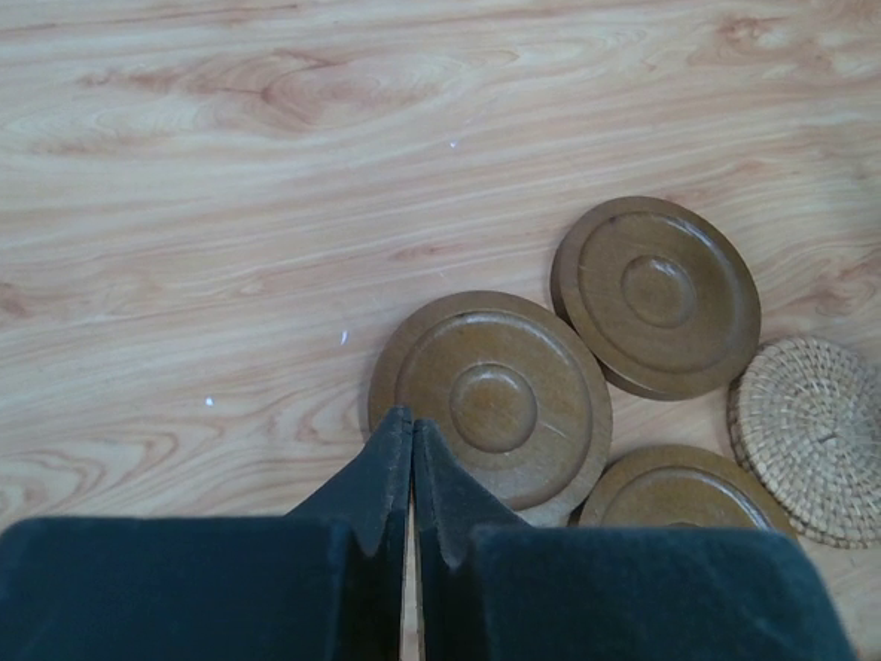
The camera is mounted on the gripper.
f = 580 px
Does moving the glossy grooved brown disc at pixel 651,285 a short way to the right in the image take it farther from the woven rattan disc at pixel 807,399?
[A] yes
[B] no
[B] no

Reading the photo row by row from the top, which of the woven rattan disc at pixel 807,399 or the glossy grooved brown disc at pixel 651,285 would you reach first?
[A] the woven rattan disc
[B] the glossy grooved brown disc
[B] the glossy grooved brown disc

Which image direction, right or left, takes a centred tool away from the glossy grooved brown disc at pixel 651,285?
[A] left
[B] right
[A] left

